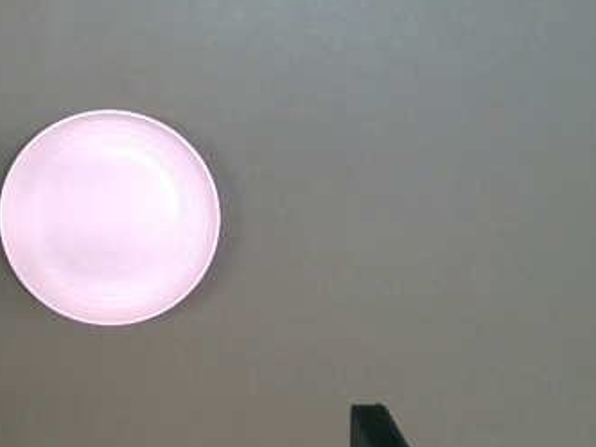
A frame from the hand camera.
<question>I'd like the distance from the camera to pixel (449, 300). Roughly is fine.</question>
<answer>I'd say 71 cm.</answer>
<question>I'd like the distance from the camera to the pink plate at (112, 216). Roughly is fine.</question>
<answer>I'd say 62 cm.</answer>
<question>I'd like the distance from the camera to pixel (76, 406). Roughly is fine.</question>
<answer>I'd say 67 cm.</answer>
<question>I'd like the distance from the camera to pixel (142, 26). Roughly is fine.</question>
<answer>I'd say 60 cm.</answer>
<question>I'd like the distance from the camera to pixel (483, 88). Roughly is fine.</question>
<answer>I'd say 67 cm.</answer>
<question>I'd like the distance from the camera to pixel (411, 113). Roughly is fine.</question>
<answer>I'd say 66 cm.</answer>
